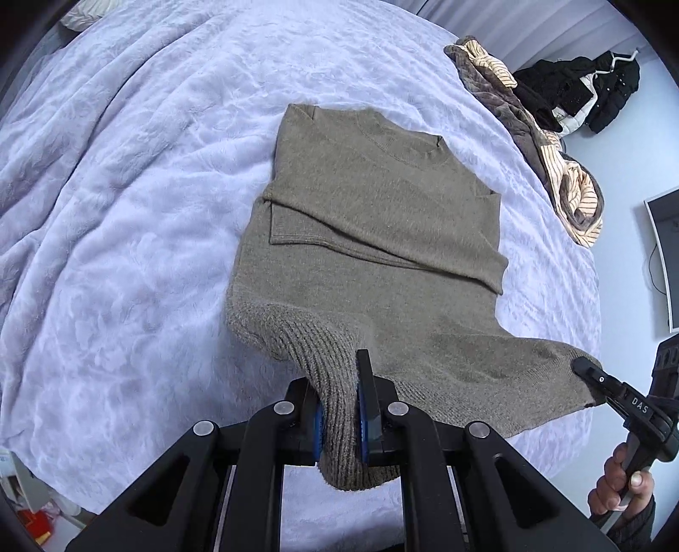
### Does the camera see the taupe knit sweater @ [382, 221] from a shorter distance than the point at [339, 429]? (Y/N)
N

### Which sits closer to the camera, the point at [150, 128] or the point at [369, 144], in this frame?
The point at [150, 128]

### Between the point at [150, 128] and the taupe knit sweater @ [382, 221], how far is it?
15.4 inches

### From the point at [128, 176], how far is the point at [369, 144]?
15.4 inches

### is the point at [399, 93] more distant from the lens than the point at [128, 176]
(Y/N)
Y

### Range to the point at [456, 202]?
17.5 inches

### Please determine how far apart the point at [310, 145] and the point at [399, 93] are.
12.3 inches

